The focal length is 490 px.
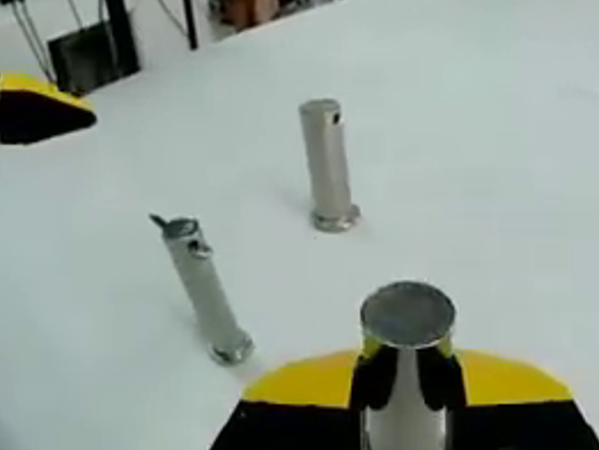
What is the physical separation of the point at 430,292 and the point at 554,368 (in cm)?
8.7

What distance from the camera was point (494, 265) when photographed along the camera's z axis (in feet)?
0.673

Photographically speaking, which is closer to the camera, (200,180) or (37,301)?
(37,301)

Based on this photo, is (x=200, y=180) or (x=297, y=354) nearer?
(x=297, y=354)

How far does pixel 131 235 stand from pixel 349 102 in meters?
0.203

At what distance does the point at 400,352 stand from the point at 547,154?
0.737ft

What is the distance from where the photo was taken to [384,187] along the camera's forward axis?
27.1 centimetres

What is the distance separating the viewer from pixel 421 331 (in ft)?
0.325

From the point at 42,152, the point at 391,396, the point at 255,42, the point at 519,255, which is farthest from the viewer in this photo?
the point at 255,42

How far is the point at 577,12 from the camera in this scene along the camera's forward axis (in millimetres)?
539

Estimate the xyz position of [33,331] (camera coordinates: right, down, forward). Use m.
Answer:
(-0.132, 0.057, 0.211)

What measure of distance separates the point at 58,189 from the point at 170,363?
0.200m

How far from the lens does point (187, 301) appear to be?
0.719 ft

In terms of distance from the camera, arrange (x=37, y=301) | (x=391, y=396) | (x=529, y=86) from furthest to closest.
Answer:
(x=529, y=86) > (x=37, y=301) > (x=391, y=396)

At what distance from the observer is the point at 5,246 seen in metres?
0.274

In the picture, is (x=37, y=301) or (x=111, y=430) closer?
(x=111, y=430)

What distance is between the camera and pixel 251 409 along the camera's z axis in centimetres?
8.5

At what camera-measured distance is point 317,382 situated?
98 mm

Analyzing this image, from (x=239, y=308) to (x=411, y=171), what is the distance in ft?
0.441

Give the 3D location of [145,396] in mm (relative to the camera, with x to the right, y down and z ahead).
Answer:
(-62, 69, 178)

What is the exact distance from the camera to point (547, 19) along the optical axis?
0.518 meters

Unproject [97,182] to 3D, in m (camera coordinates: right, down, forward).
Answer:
(-0.145, -0.025, 0.327)

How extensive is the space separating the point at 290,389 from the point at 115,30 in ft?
2.597
